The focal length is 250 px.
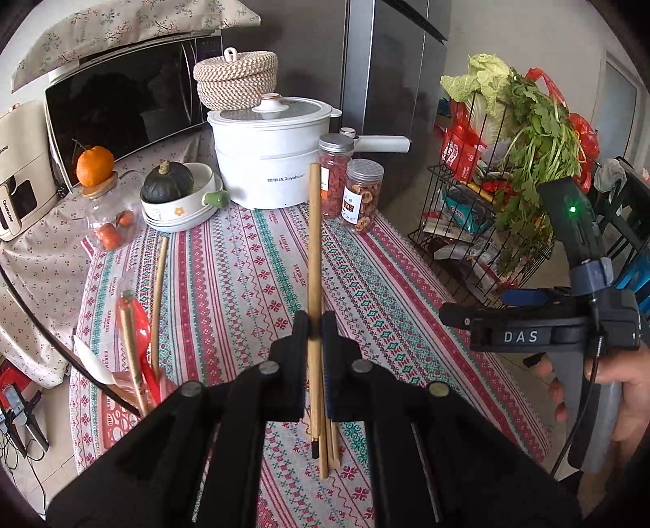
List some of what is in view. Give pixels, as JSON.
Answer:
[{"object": "red holder", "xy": [122, 410]}]

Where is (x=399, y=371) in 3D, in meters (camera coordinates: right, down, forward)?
(0.100, 0.135, 0.258)

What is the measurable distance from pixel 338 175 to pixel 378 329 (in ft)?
0.802

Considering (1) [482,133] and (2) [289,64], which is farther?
(2) [289,64]

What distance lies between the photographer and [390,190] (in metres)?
0.941

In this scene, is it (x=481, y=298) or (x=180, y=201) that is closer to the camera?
(x=180, y=201)

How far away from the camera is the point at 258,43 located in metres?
0.547

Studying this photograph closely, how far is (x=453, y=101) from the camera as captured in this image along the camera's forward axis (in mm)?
338

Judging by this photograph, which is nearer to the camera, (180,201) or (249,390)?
(249,390)

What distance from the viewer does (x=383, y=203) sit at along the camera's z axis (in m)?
0.935

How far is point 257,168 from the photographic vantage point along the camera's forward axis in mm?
384

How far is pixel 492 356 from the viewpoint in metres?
0.253

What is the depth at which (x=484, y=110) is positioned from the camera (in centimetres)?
28.3

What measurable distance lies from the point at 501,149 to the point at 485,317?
13.43 inches

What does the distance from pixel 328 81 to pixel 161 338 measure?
2.138ft

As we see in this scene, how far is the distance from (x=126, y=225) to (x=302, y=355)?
1.658 feet

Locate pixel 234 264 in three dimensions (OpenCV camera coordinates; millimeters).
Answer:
(-122, 14, 368)

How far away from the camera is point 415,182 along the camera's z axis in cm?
120.9
